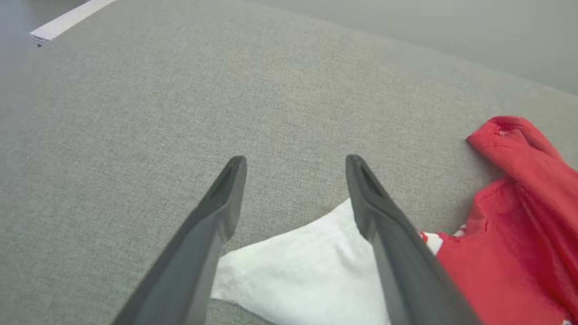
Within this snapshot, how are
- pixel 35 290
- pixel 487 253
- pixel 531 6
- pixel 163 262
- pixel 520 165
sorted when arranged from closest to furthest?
pixel 163 262, pixel 35 290, pixel 487 253, pixel 520 165, pixel 531 6

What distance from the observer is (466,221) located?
0.705ft

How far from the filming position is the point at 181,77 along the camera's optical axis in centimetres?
25.8

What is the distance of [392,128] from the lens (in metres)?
0.259

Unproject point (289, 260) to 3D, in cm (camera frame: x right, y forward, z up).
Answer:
(0.0, 16.3, -6.1)

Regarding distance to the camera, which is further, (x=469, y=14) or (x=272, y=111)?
(x=469, y=14)

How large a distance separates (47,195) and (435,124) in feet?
1.154

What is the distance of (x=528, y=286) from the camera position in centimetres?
17.2

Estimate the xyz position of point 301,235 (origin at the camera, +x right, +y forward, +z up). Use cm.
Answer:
(0.8, 17.1, -4.8)

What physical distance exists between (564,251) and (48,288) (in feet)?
1.122

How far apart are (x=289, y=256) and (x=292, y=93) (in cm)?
16.7

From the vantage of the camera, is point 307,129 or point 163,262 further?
point 307,129

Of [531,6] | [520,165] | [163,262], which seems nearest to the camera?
[163,262]

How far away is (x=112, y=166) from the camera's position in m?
0.195

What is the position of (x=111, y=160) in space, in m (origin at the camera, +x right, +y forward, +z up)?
(-0.140, 0.197, 0.002)

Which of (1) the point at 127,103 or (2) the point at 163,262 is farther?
(1) the point at 127,103

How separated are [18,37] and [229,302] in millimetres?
1216

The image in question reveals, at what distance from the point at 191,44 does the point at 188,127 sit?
0.438 ft

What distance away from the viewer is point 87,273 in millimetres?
160

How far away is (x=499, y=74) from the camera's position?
15.32 inches

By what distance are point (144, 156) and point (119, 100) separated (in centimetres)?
7.4

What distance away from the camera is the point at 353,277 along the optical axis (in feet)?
0.522

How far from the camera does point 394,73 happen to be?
1.044 feet
